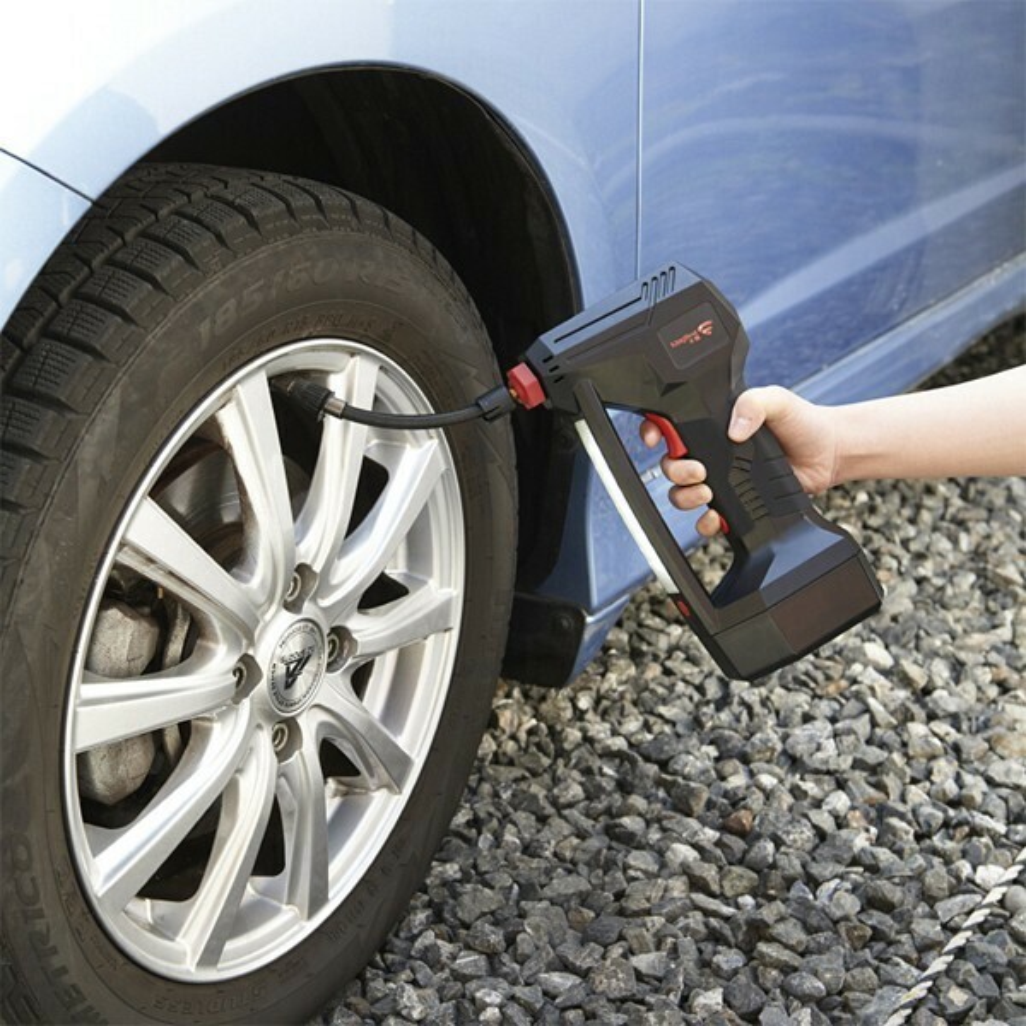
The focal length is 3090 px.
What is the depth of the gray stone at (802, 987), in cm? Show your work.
Opposite edges: (786, 977), (826, 996)
Actual span ≈ 2.9 cm
Apparent span = √((826 - 786)² + (996 - 977)²) = 44 px
Distance from the camera = focal length × actual span / apparent span = 3090 × 2.9 / 44 = 203.7 cm
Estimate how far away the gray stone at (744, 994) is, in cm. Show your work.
Opposite edges: (730, 980), (759, 1014)
Actual span ≈ 2.9 cm
Apparent span = √((759 - 730)² + (1014 - 980)²) = 45 px
Distance from the camera = focal length × actual span / apparent span = 3090 × 2.9 / 45 = 199.1 cm
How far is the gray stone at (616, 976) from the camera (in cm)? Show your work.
Opposite edges: (590, 981), (637, 981)
Actual span ≈ 3.1 cm
Apparent span = 637 - 590 = 47 px
Distance from the camera = focal length × actual span / apparent span = 3090 × 3.1 / 47 = 203.8 cm
